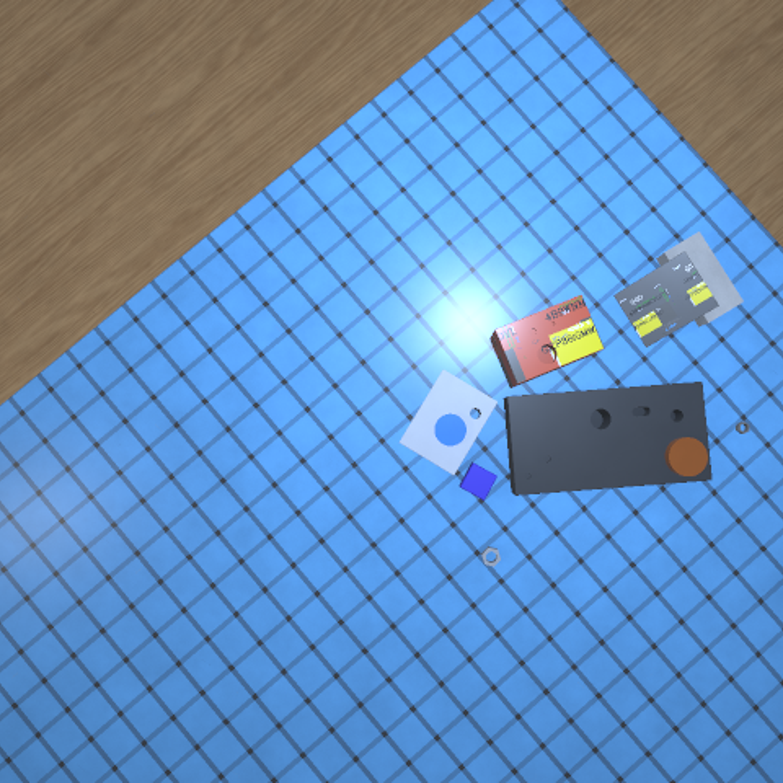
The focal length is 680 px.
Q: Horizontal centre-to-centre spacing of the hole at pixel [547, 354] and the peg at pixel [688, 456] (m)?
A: 0.190
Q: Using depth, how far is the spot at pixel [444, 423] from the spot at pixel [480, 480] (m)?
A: 0.076
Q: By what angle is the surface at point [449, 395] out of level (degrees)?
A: 0
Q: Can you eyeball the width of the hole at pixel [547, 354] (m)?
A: 0.021
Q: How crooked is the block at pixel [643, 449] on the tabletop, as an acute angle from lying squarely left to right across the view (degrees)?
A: 4
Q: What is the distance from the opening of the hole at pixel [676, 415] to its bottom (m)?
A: 0.025
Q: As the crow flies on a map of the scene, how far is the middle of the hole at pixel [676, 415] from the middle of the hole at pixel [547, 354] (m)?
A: 0.161
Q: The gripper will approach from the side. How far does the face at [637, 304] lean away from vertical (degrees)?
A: 66
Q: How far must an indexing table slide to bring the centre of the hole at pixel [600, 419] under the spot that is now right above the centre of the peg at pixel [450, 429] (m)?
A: 0.167
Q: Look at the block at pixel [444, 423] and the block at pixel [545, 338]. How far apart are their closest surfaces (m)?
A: 0.025
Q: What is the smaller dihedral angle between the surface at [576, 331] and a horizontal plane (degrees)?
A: 0
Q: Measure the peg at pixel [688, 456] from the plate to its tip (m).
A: 0.013
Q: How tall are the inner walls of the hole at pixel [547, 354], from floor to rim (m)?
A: 0.015
